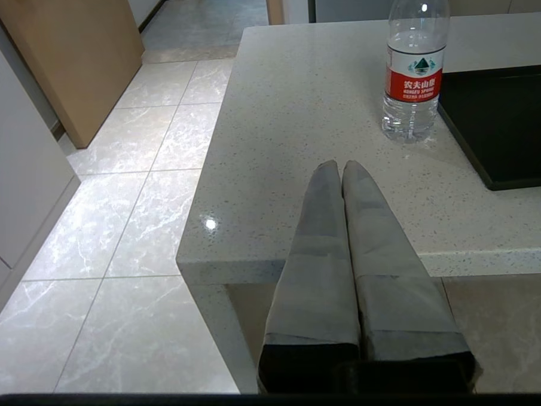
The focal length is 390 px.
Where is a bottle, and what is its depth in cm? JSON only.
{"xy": [419, 18], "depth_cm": 40.1}
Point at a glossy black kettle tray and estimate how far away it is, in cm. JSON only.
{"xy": [535, 134], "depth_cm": 49.6}
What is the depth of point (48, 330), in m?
1.336
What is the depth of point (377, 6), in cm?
177.9
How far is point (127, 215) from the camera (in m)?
1.737
